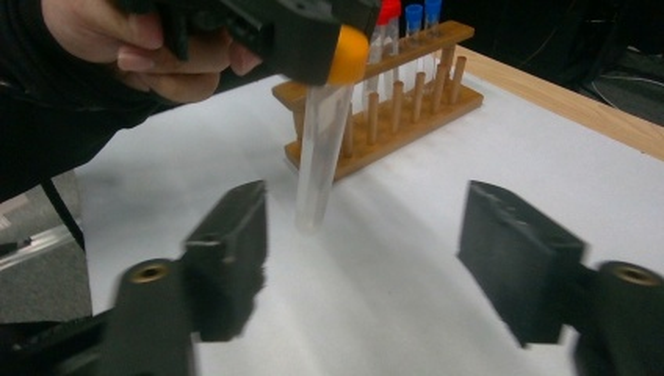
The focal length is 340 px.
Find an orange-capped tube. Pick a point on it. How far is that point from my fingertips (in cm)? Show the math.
Where the fingertips would meet: at (358, 207), depth: about 11.2 cm
Orange-capped tube: at (351, 52), depth: about 10.9 cm
Ahead = object depth - fingertip depth = 10.9 - 11.2 = -0.3 cm
Right of the fingertips: about -0.2 cm
Down from the fingertips: about -5.0 cm
Total distance = sqrt(ahead^2 + right^2 + down^2) = sqrt((-0.3)^2 + (-0.2)^2 + (-5.0)^2) = 5.0 cm
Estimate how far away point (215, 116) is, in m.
0.444
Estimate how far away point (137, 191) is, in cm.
35.2
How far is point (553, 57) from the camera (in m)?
1.359
